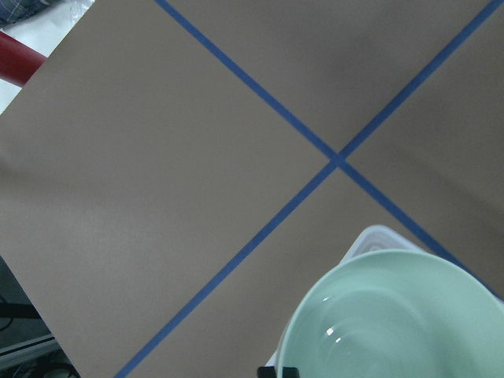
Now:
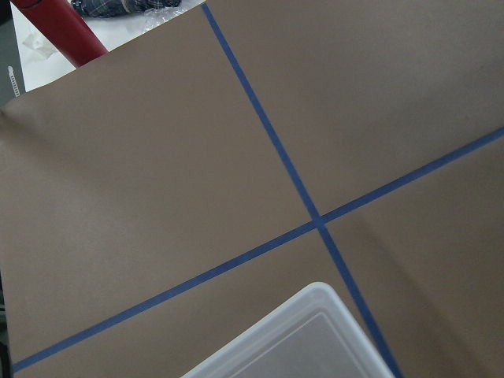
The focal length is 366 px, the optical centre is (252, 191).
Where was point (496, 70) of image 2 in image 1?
out of view
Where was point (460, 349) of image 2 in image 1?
out of view
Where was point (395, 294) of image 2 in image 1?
[466, 137]
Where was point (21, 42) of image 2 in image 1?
out of view
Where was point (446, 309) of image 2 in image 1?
out of view
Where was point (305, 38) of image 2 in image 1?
out of view
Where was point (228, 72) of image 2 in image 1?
out of view
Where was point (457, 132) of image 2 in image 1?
out of view
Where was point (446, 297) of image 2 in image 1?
out of view
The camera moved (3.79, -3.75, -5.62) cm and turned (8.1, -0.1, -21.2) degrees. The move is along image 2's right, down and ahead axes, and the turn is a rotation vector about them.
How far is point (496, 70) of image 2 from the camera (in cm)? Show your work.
In image 1: out of view, so can't triangulate
Depth by eye ~ 43.9 cm
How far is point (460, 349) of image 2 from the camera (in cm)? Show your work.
In image 1: out of view, so can't triangulate
Depth by eye ~ 34.8 cm
